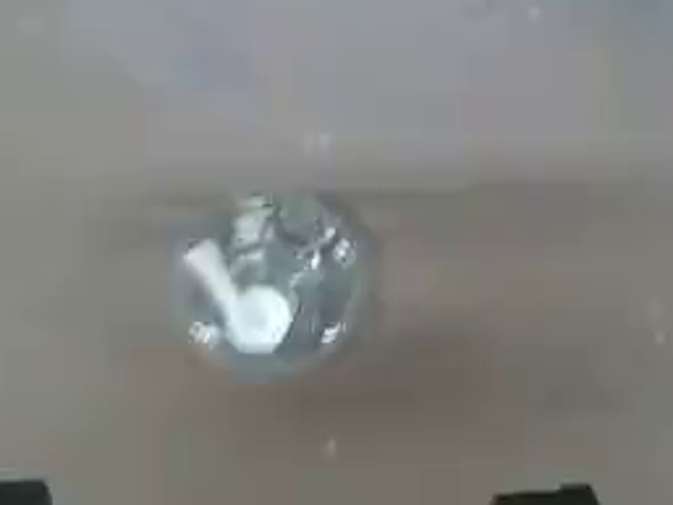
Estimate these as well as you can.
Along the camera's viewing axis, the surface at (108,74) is 44.3 centimetres out.
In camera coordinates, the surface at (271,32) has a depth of 43.8 centimetres.
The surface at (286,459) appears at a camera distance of 47.8 centimetres.
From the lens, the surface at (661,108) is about 44.1 centimetres away.
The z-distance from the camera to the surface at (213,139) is 44.8 centimetres.
